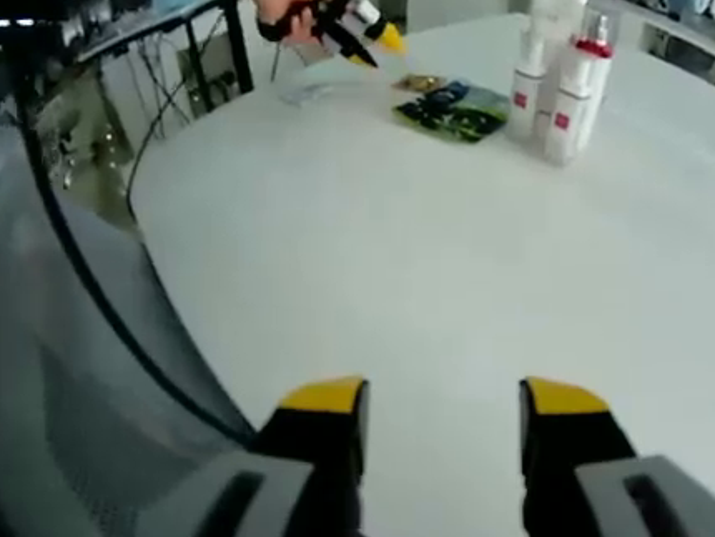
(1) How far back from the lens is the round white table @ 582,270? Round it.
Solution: around 22 centimetres
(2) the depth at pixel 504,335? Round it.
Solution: around 20 centimetres
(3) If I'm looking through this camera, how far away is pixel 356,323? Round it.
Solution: around 22 centimetres
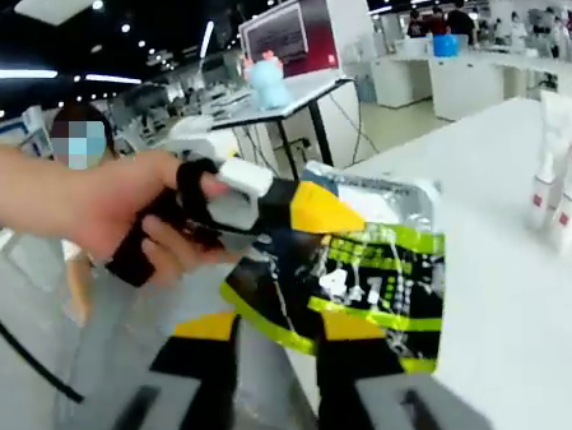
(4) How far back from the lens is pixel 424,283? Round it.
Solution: around 13 centimetres
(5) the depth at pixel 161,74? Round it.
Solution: around 438 centimetres
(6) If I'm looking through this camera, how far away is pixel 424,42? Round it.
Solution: around 245 centimetres
